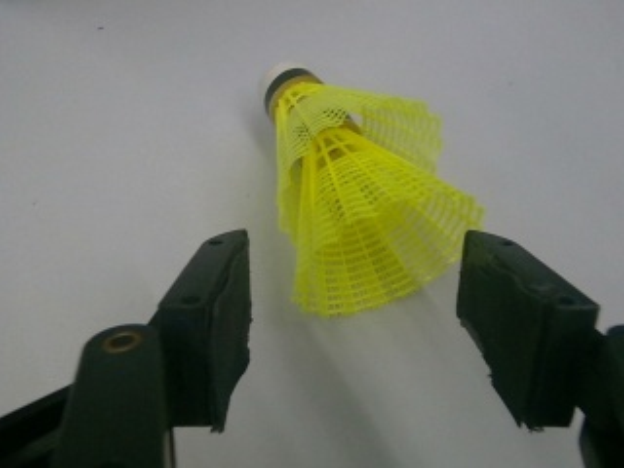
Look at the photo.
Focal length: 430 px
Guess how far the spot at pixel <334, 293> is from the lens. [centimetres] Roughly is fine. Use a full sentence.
Measured from the camera, the spot at pixel <334, 293> is 16 cm away.
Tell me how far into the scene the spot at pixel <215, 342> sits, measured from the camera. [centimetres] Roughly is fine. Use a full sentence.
In this image, the depth of the spot at pixel <215, 342> is roughly 7 cm.
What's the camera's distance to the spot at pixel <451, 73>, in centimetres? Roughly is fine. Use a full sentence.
Seen from the camera, the spot at pixel <451, 73> lies at a depth of 22 cm.
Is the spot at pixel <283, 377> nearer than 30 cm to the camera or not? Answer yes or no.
yes
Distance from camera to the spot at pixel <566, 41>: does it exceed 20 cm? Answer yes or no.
yes
